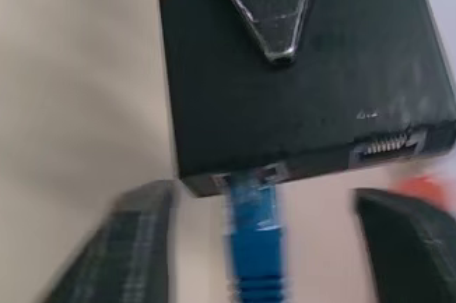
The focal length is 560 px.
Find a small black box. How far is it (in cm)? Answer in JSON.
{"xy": [365, 98], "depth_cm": 11.0}
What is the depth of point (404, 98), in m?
0.108
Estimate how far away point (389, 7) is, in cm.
11.3
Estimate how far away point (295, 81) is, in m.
0.112
